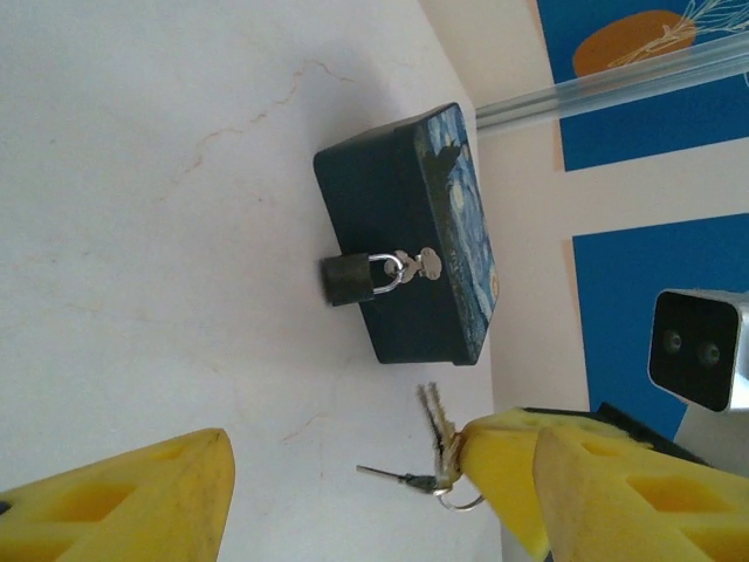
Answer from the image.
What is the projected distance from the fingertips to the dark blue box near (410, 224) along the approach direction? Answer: 21 centimetres.
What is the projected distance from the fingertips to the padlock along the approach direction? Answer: 20 centimetres.
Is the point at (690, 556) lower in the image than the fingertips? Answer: Yes.
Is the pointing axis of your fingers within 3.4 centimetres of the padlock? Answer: No.
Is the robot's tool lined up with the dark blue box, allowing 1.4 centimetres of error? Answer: No.
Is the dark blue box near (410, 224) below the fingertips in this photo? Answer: No.
